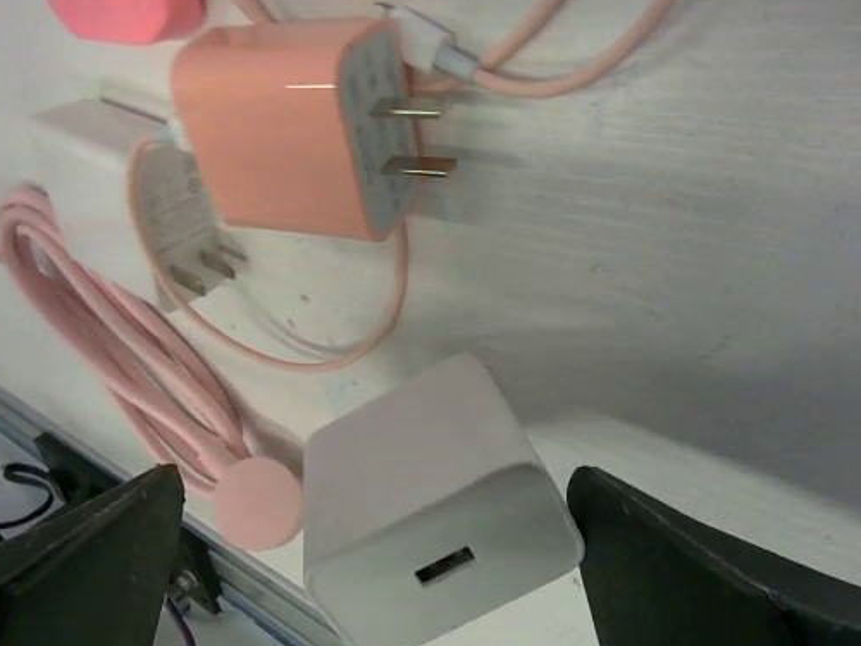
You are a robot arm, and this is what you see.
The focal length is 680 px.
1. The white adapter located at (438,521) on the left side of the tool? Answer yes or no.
No.
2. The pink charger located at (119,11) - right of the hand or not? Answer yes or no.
No.
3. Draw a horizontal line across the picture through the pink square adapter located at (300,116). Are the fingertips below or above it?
Below.
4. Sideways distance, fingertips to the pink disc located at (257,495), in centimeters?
Left 4.8 centimeters.
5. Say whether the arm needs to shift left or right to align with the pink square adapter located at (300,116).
Left.
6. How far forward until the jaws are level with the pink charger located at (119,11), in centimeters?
Approx. 11.1 centimeters.
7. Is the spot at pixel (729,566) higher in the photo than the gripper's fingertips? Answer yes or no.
No.
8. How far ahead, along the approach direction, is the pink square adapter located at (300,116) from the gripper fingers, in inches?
Approx. 1.7 inches.
